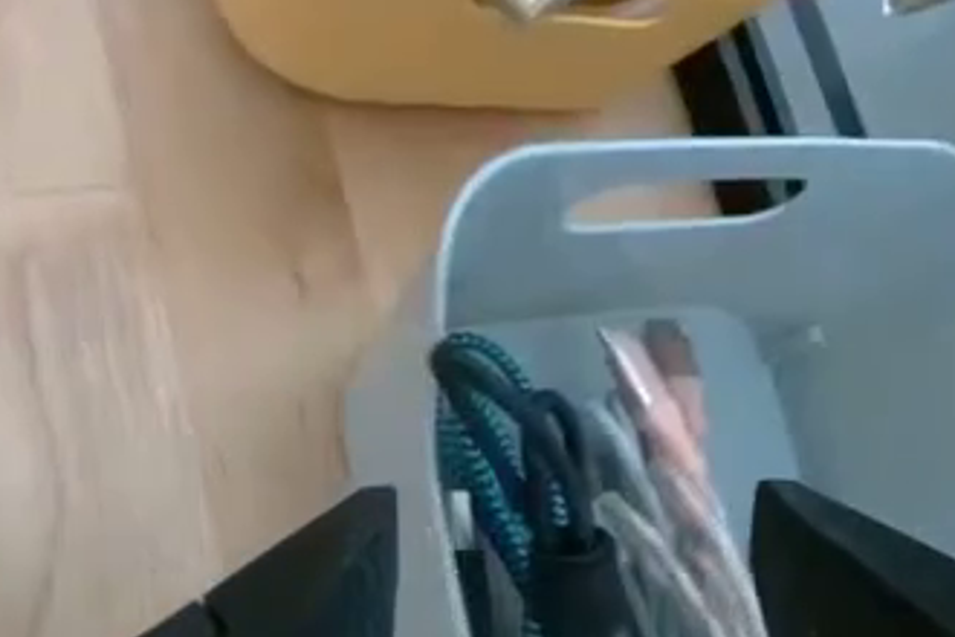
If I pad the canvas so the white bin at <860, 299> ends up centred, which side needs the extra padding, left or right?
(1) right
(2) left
(1)
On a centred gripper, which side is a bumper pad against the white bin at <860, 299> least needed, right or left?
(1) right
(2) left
(2)
